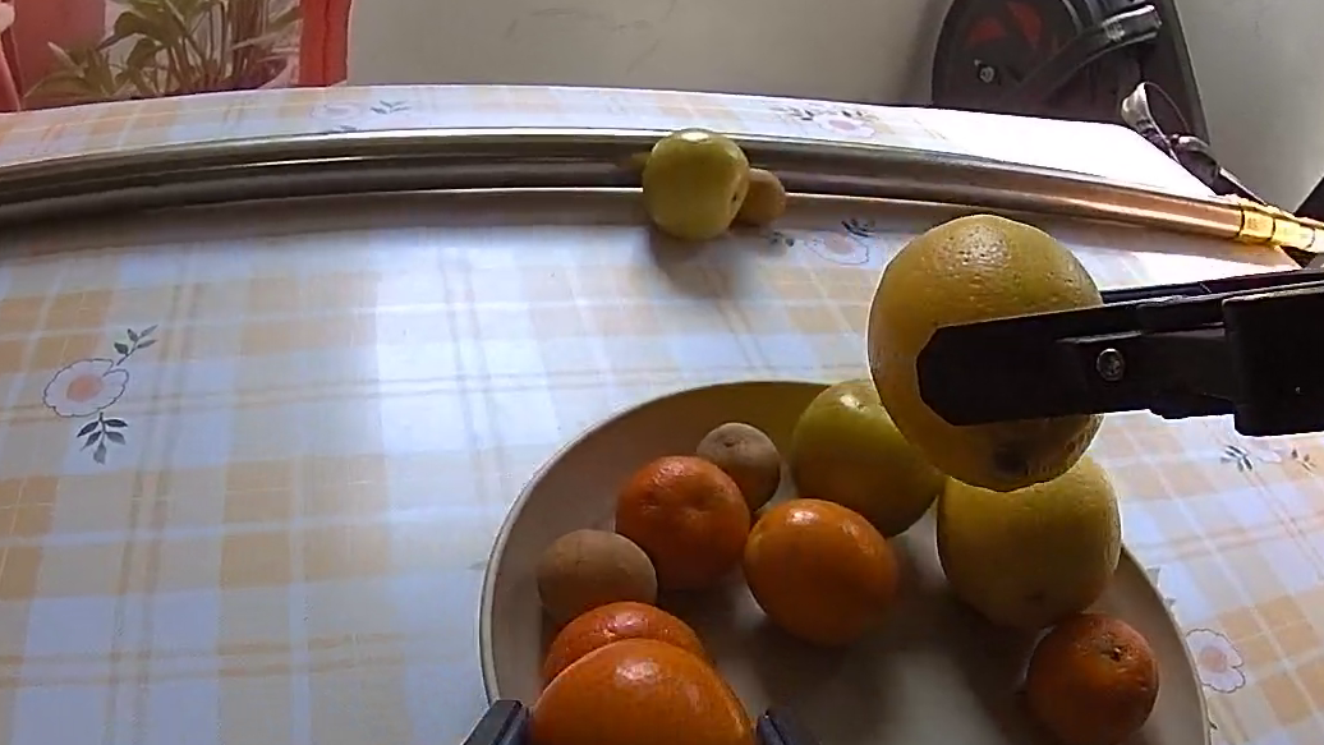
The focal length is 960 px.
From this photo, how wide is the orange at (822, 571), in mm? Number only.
41
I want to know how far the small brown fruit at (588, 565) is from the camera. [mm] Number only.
232
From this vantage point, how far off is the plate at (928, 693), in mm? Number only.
250
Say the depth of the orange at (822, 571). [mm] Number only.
236
